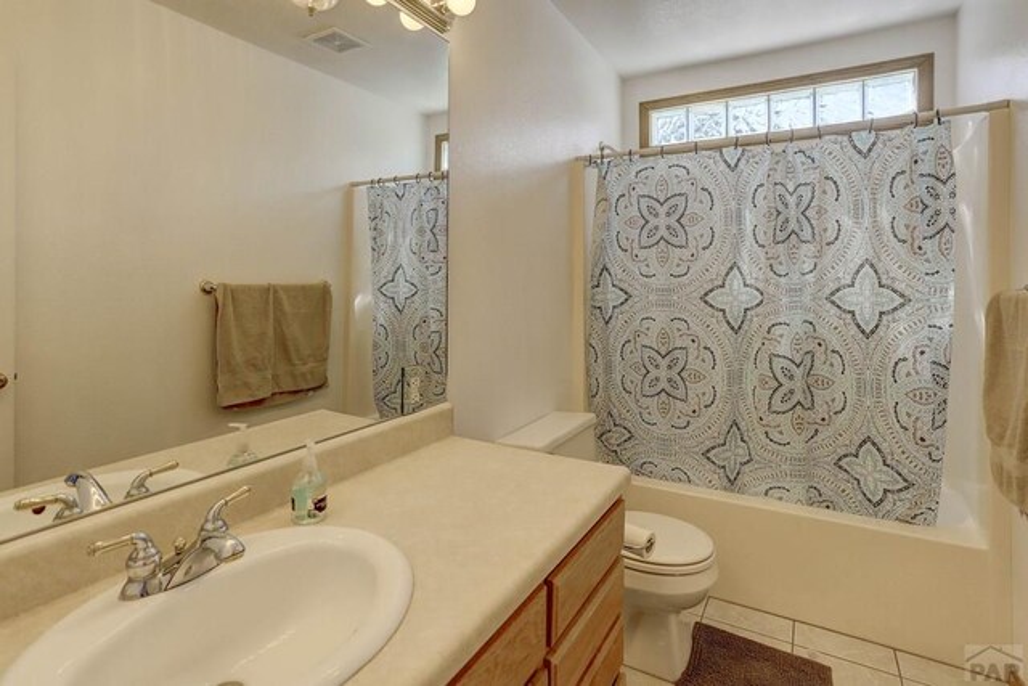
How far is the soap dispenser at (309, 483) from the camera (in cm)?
97.7
